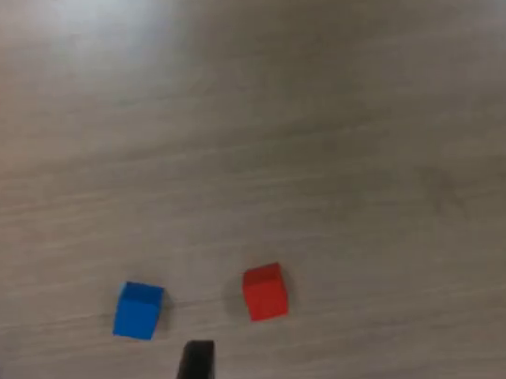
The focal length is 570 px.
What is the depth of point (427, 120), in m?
0.375
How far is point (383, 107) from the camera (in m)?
0.373
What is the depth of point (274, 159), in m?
0.380
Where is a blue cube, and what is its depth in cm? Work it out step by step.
Pixel: (140, 303)
Endpoints: (133, 338), (143, 284)
Span in the image = √((143 − 133)² + (338 − 284)²) = 55 px
Actual span ≈ 3.5 cm
Distance = focal length × actual span ÷ span in the image = 570 × 3.5 ÷ 55 = 36.3 cm
